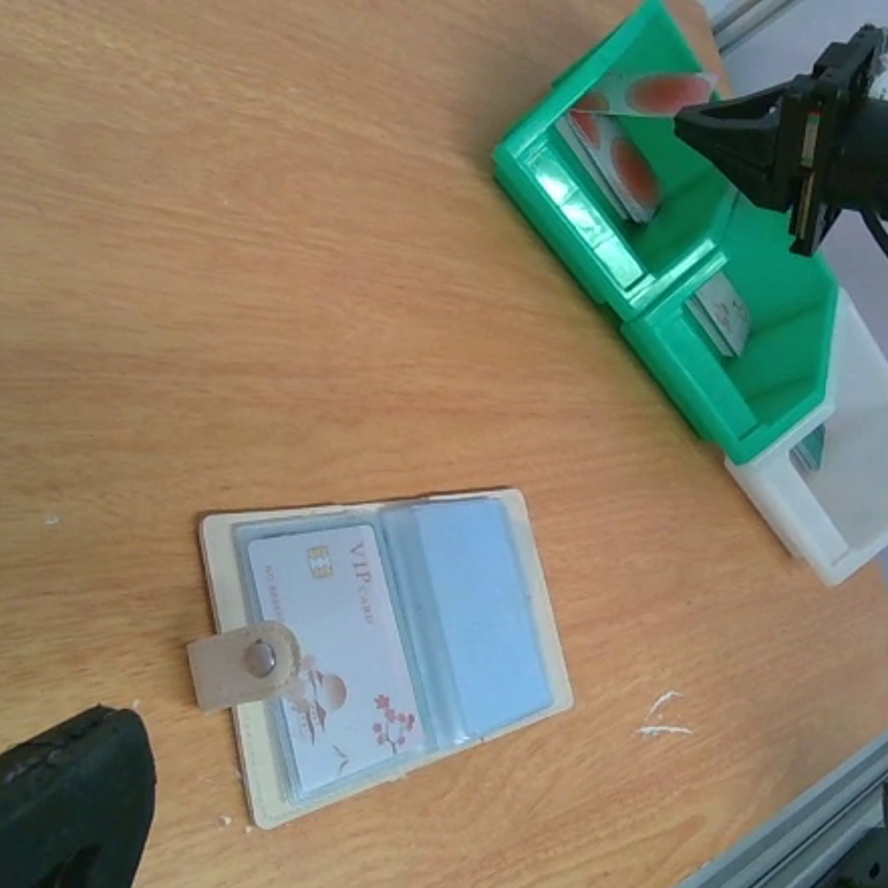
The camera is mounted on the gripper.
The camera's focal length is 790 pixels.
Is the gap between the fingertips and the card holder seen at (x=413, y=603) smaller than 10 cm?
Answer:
no
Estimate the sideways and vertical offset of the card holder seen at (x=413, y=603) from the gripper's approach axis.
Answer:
4.3 cm to the left, then 10.8 cm down
